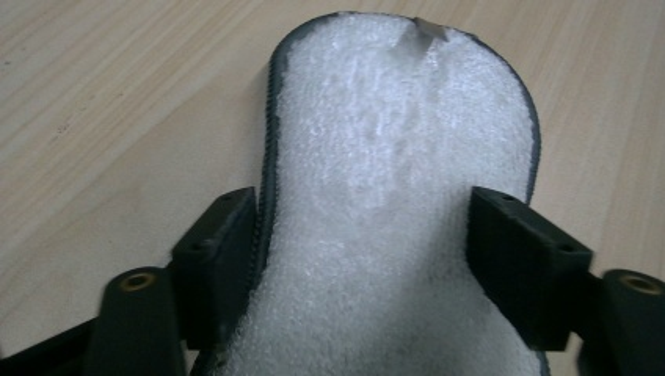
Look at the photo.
In three-dimensional space, how far apart are the surface at [212, 50] and the surface at [457, 138]?
Options: 0.096 metres | 0.025 metres | 0.049 metres | 0.187 metres
0.096 metres
Distance of the surface at [163, 174] from the lens?
Options: 0.026 metres | 0.054 metres | 0.012 metres | 0.113 metres
0.113 metres
the surface at [637, 245] vs the surface at [212, 212], which is further away
Options: the surface at [637, 245] | the surface at [212, 212]
the surface at [637, 245]
Which of the surface at [212, 50] and the surface at [207, 229] is at the front, depth-wise?
Options: the surface at [212, 50] | the surface at [207, 229]
the surface at [207, 229]
Can you estimate how far the surface at [637, 245] is from the surface at [163, 174]?
Options: 0.028 metres | 0.093 metres | 0.171 metres | 0.051 metres
0.171 metres
